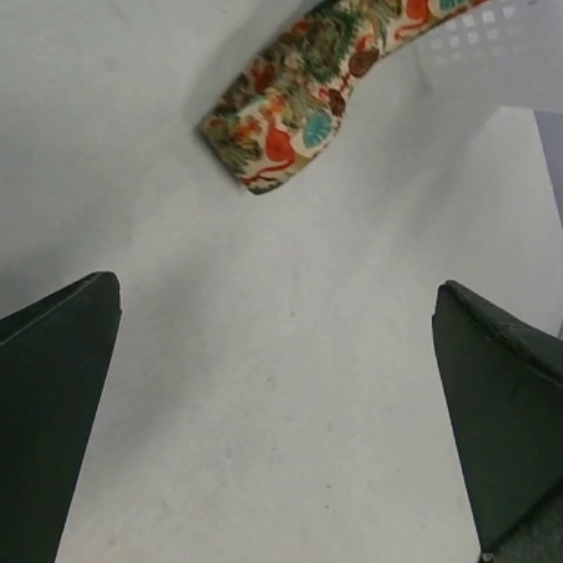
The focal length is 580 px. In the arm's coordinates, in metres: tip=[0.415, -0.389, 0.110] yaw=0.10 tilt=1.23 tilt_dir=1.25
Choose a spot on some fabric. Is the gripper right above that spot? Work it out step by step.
Fabric: pixel (277, 117)
Spot straight below the gripper: (91, 293)
Error right in the picture ≈ 0.057 m
Error up in the picture ≈ 0.073 m
Picture right, in the arm's axes = (cos(yaw), sin(yaw)) = (cos(0.10), sin(0.10)) = (0.995, 0.100)
Picture up, in the arm's axes = (-sin(yaw), cos(yaw)) = (-0.100, 0.995)
Move = error right * picture right + error up * picture up = 0.057 * (0.995, 0.100) + 0.073 * (-0.100, 0.995) = (0.049, 0.078) m
Goal = tip + move = (0.415, -0.389) + (0.049, 0.078) = (0.464, -0.311) m
Distance to move = sqrt(0.049^2 + 0.078^2) = 0.092 m
Lined up (within 0.02 m)? 0.092 >= 0.02, so no
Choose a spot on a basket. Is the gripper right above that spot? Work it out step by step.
Basket: pixel (559, 43)
Spot straight below the gripper: (91, 293)
Error right in the picture ≈ 0.200 m
Error up in the picture ≈ 0.136 m
Picture right, in the arm's axes = (cos(yaw), sin(yaw)) = (cos(0.10), sin(0.10)) = (0.995, 0.100)
Picture up, in the arm's axes = (-sin(yaw), cos(yaw)) = (-0.100, 0.995)
Move = error right * picture right + error up * picture up = 0.200 * (0.995, 0.100) + 0.136 * (-0.100, 0.995) = (0.185, 0.155) m
Goal = tip + move = (0.415, -0.389) + (0.185, 0.155) = (0.600, -0.234) m
Distance to move = sqrt(0.185^2 + 0.155^2) = 0.241 m
Lined up (within 0.02 m)? 0.241 >= 0.02, so no
